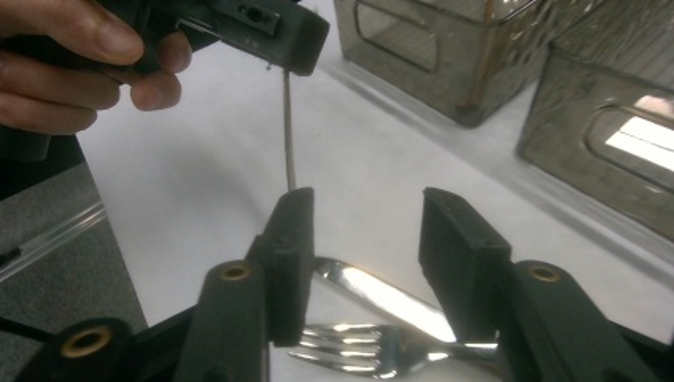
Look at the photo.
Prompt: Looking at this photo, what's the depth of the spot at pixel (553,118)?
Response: 0.186m

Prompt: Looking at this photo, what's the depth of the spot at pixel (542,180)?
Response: 0.212m

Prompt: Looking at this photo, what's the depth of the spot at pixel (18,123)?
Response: 0.146m

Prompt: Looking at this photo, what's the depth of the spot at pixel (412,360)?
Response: 0.160m

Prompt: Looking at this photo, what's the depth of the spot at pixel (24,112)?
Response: 0.145m

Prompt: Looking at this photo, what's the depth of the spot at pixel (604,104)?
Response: 0.160m

